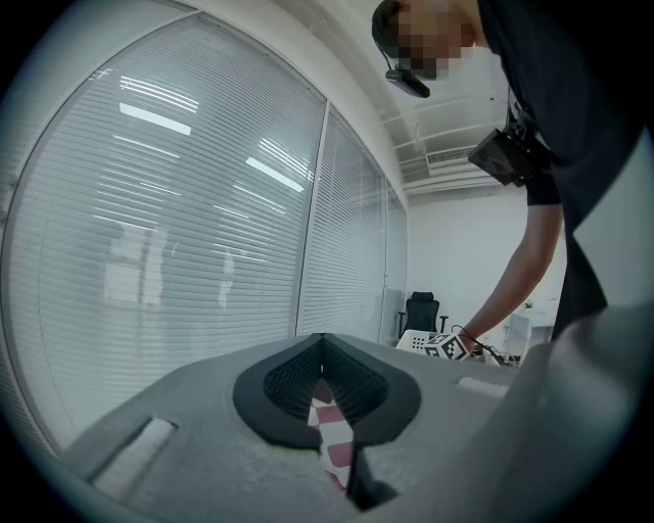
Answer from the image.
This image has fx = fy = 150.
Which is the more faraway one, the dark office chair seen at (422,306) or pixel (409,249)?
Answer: Pixel (409,249) is more distant.
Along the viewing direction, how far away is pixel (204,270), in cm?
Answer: It's 40.4cm away.
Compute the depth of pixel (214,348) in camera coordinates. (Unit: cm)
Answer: Depth: 40.1cm.
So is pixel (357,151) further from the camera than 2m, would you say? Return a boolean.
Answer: False
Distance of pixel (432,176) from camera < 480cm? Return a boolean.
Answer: True
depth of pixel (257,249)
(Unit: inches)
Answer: Close to 21.4in.
